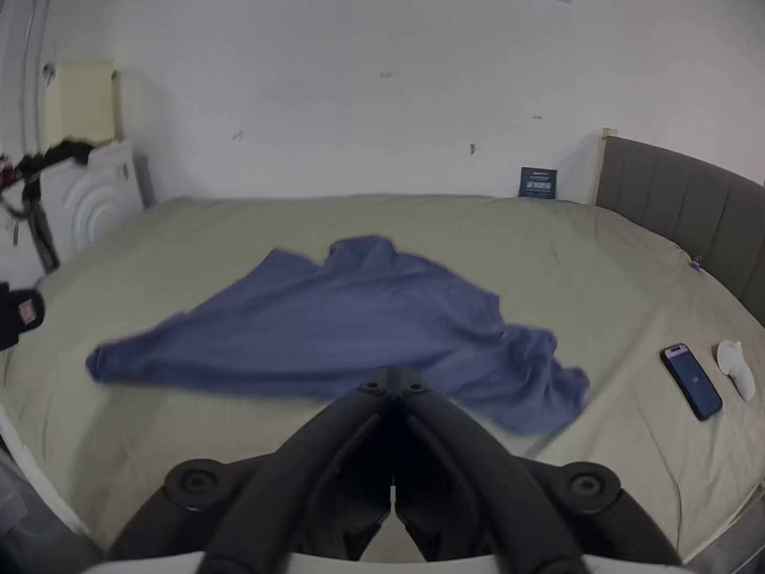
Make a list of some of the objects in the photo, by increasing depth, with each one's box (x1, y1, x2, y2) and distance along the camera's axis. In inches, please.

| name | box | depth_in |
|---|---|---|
| blue cloth garment | [86, 236, 589, 434] | 14.8 |
| dark teal box | [518, 167, 557, 200] | 43.4 |

